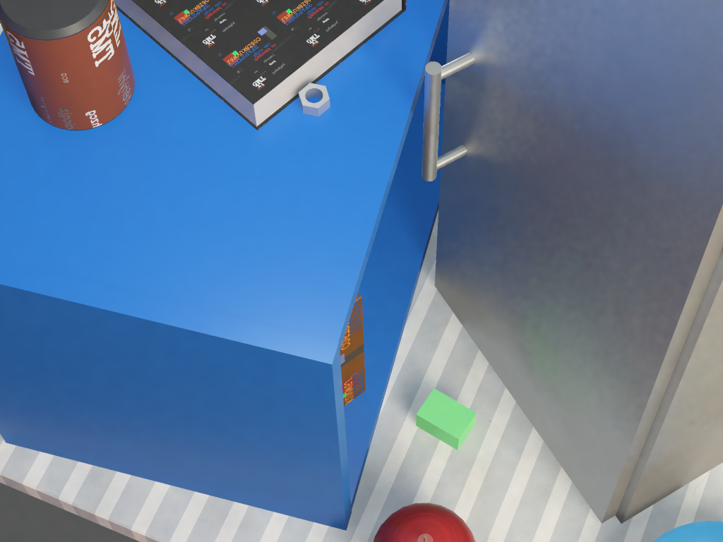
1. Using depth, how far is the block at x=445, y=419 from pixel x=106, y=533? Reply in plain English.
Taking depth into account, the block at x=445, y=419 and pixel x=106, y=533 are 79.1 cm apart.
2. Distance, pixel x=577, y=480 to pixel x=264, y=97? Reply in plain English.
The distance of pixel x=577, y=480 from pixel x=264, y=97 is about 43.5 cm.
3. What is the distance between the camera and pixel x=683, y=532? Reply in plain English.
From the lens, pixel x=683, y=532 is about 118.0 cm away.
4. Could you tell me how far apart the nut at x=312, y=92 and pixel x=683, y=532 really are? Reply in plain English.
Pixel x=683, y=532 lies at a distance from the nut at x=312, y=92 of about 46.5 cm.
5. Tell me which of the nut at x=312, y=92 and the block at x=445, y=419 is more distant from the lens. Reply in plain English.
Of the nut at x=312, y=92 and the block at x=445, y=419, the more distant from the viewpoint is the block.
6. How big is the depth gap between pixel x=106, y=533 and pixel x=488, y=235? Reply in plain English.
The depth gap between pixel x=488, y=235 and the farther pixel x=106, y=533 is 76.7 cm.
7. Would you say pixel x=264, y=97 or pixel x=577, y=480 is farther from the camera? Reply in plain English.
In this photo, of pixel x=264, y=97 and pixel x=577, y=480, the more distant one is pixel x=577, y=480.
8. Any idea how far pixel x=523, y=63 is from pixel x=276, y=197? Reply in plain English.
The direct distance between pixel x=523, y=63 and pixel x=276, y=197 works out to 19.3 cm.
